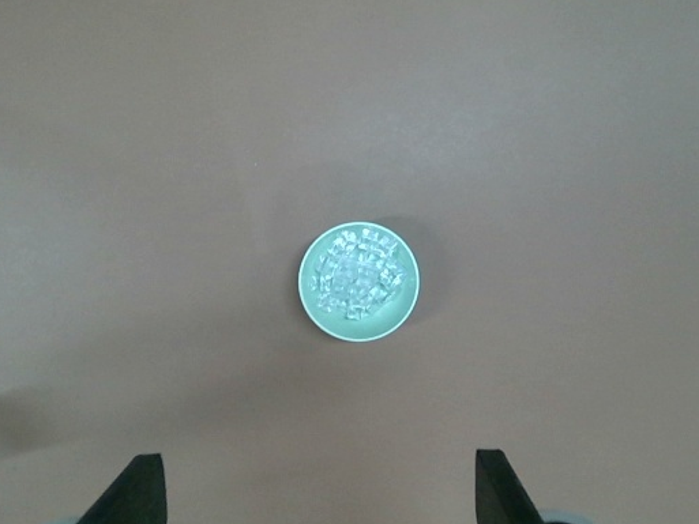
1. Work out how far the pale green bowl at (320, 310) is from the camera's viewpoint. Answer in m.
0.611
2. How far is pixel (642, 189) from where the picture was taken, in m?
0.628
3. Where along the depth axis is pixel (154, 381), counting from the camera, in m?
0.657
4. Tell me how far it is between pixel (574, 119) and the pale green bowl at (320, 310). Answer in m.
0.375
